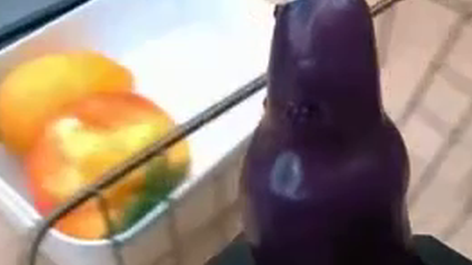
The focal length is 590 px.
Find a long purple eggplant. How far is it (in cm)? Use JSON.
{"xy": [325, 163], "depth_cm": 7.5}
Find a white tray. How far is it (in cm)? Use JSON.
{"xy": [181, 24], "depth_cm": 40.4}
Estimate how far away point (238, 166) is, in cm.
27.0
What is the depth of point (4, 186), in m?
0.235
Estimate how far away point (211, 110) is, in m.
0.218
